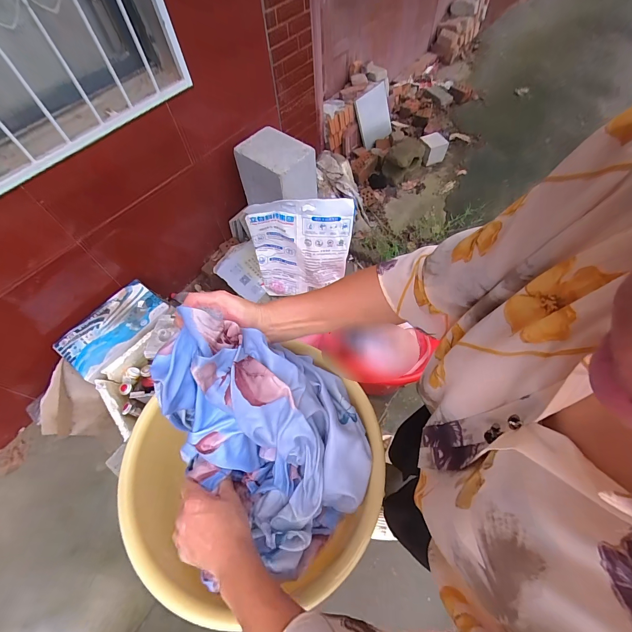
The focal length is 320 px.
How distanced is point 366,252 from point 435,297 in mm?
1610

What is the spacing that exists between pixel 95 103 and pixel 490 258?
148.7 cm

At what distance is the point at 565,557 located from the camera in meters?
0.176

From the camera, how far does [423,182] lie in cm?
248.9

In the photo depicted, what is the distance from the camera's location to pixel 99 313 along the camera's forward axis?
54.58 inches

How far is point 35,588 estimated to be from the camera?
1.172 meters

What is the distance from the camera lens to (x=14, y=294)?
5.043ft

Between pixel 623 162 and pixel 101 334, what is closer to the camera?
pixel 623 162

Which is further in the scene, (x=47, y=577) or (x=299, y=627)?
(x=47, y=577)

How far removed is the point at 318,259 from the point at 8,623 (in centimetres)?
170.8

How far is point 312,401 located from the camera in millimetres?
404

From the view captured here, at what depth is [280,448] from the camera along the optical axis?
15.07 inches

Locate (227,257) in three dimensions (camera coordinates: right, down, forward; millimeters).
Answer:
(-508, -339, 1822)

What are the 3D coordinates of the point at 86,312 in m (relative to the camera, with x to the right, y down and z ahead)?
(-1.044, -0.017, 1.436)

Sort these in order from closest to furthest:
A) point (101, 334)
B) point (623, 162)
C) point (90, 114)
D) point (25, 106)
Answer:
point (623, 162) < point (25, 106) < point (90, 114) < point (101, 334)

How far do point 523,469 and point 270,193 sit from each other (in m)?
1.615

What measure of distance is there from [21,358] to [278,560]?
1.820 meters

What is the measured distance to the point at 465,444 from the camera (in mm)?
324

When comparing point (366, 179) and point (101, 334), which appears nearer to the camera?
point (101, 334)

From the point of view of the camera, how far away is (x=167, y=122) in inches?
48.88

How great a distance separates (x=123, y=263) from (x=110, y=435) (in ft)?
3.102

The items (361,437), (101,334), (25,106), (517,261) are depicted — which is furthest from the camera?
(101,334)

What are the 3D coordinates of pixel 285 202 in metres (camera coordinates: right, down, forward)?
(-0.092, -0.346, 0.966)
